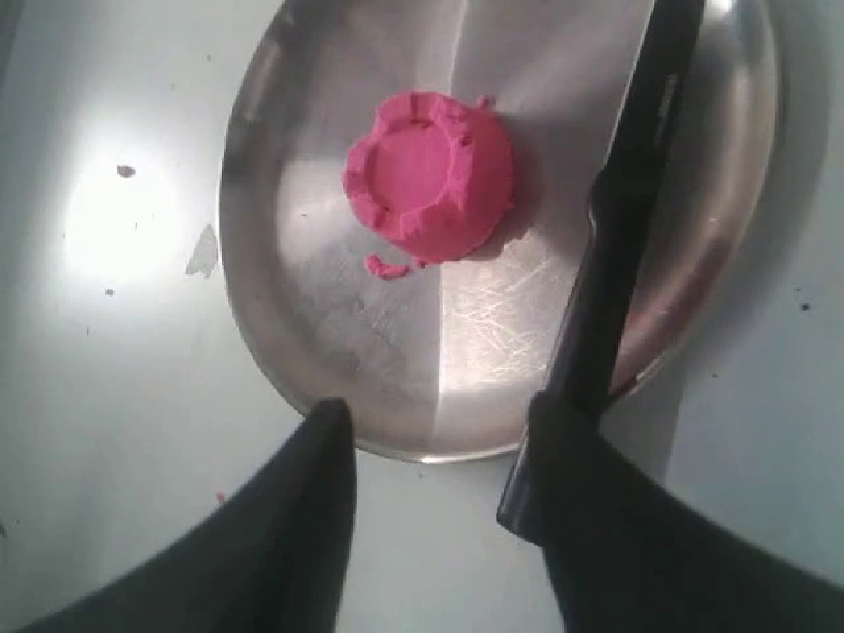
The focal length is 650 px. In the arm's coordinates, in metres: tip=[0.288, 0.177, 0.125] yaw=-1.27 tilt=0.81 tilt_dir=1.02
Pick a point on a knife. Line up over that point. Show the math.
Knife: pixel (619, 251)
Where the gripper would land: (625, 451)
Error right in the picture ≈ 0.010 m
Error up in the picture ≈ 0.064 m
Picture right, in the arm's axes = (cos(yaw), sin(yaw)) = (cos(-1.27), sin(-1.27)) = (0.296, -0.955)
Picture up, in the arm's axes = (-sin(yaw), cos(yaw)) = (0.955, 0.296)
Move = error right × picture right + error up × picture up = 0.010 × (0.296, -0.955) + 0.064 × (0.955, 0.296) = (0.064, 0.009) m
Goal = tip + move = (0.288, 0.177) + (0.064, 0.009) = (0.352, 0.186) m
Length of the move = √(0.064² + 0.009²) = 0.065 m
Already lined up (within 0.02 m)? 0.065 ≥ 0.02, so no
